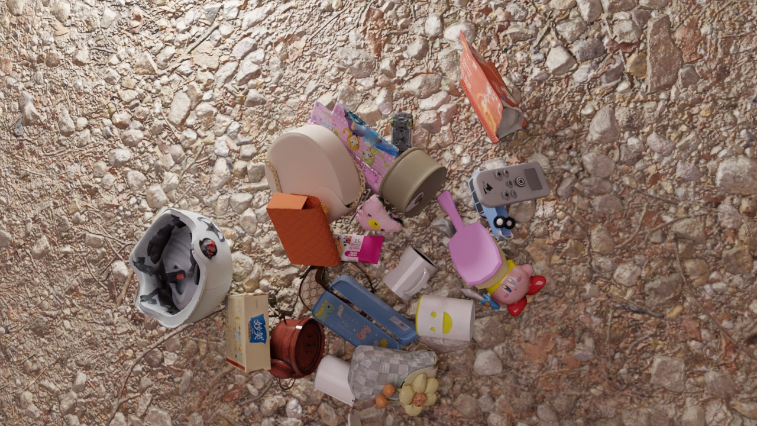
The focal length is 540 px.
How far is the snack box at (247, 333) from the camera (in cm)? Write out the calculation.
Edges: (245, 293), (248, 372)
Real size ≈ 16.7 cm
Apparent size = √((248 − 245)² + (372 − 293)²) = 79 px
Depth = focal length × real size / apparent size = 540 × 16.7 / 79 = 114.2 cm
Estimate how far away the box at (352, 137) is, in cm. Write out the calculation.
Edges: (314, 102), (384, 175)
Real size ≈ 21.3 cm
Apparent size = √((384 − 314)² + (175 − 102)²) = 101 px
Depth = focal length × real size / apparent size = 540 × 21.3 / 101 = 113.9 cm
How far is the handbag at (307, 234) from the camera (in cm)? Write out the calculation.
Edges: (286, 193), (320, 266)
Real size ≈ 16.3 cm
Apparent size = √((320 − 286)² + (266 − 193)²) = 81 px
Depth = focal length × real size / apparent size = 540 × 16.3 / 81 = 108.7 cm
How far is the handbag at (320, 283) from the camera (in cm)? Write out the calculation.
Edges: (298, 297), (369, 276)
Real size ≈ 16.1 cm
Apparent size = √((369 − 298)² + (297 − 276)²) = 74 px
Depth = focal length × real size / apparent size = 540 × 16.1 / 74 = 117.5 cm
